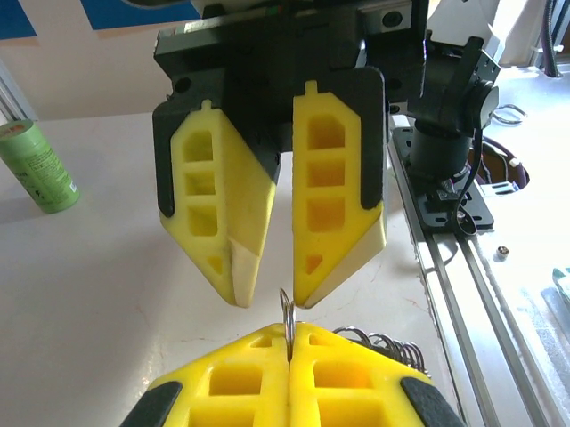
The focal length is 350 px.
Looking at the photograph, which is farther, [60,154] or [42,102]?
[42,102]

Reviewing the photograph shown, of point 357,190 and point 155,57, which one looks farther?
point 155,57

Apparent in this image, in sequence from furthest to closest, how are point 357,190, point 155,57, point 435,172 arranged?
point 435,172 → point 155,57 → point 357,190

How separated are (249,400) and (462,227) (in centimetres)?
33.9

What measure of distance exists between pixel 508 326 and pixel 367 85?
0.26m

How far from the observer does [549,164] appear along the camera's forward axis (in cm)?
41.3

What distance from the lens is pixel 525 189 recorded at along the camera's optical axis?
385mm

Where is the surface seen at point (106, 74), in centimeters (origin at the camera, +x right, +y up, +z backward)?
(-35.3, 27.3, -68.3)

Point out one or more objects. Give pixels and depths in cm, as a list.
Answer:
- green roll (37, 164): 40.2 cm

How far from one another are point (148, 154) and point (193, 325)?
12.53 inches

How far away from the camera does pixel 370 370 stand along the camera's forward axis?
68 mm

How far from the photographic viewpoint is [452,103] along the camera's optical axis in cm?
31.0

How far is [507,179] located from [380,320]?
0.812ft

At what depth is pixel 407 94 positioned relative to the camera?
0.437 feet

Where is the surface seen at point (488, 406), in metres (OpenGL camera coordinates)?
(0.137, -0.131, -0.234)

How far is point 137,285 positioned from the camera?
13.55 inches

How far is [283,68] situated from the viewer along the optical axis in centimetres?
12.1

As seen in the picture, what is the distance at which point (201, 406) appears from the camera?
0.06 m
